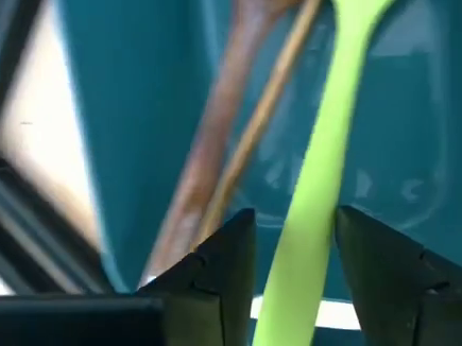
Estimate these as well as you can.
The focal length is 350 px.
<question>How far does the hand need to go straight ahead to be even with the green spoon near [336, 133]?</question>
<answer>Roughly 0.8 centimetres.</answer>
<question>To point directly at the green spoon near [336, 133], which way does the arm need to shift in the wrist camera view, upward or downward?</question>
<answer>Needs to go up.</answer>
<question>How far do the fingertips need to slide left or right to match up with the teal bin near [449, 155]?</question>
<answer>7.2 centimetres to the right, more or less.</answer>
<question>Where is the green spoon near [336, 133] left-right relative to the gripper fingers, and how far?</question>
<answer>1.4 centimetres to the right.</answer>
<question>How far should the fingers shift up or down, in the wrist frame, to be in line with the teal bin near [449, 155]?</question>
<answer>Estimate: 0.5 centimetres up.</answer>
